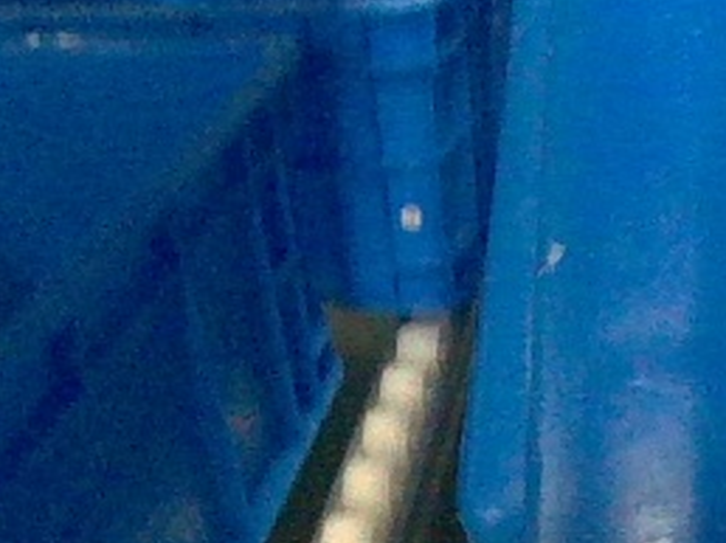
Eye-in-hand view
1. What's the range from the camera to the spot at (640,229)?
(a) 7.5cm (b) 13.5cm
a
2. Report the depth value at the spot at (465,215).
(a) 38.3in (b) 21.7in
b
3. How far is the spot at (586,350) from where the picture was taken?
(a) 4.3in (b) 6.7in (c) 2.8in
c
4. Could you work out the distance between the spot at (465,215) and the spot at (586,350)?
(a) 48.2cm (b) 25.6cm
a
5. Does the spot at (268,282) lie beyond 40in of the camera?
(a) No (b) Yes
a
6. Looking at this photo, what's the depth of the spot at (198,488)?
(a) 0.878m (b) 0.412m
b
